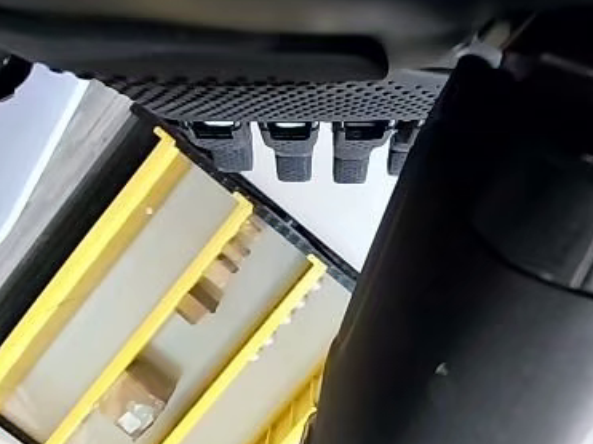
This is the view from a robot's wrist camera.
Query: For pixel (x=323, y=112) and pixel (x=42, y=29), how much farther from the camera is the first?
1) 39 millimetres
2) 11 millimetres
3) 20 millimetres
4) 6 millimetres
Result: 1)
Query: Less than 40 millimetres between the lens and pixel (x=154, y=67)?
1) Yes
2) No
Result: 2)
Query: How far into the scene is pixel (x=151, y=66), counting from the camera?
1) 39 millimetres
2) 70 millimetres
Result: 2)
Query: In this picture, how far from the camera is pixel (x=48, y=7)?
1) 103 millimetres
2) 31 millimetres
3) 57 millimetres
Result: 3)
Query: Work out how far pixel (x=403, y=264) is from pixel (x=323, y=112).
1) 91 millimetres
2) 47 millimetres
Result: 2)
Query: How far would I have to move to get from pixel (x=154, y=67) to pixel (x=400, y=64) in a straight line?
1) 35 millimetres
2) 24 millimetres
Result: 1)
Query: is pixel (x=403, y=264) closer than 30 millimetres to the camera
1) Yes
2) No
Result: 2)
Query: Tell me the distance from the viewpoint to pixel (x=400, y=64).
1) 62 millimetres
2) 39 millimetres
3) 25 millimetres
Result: 1)
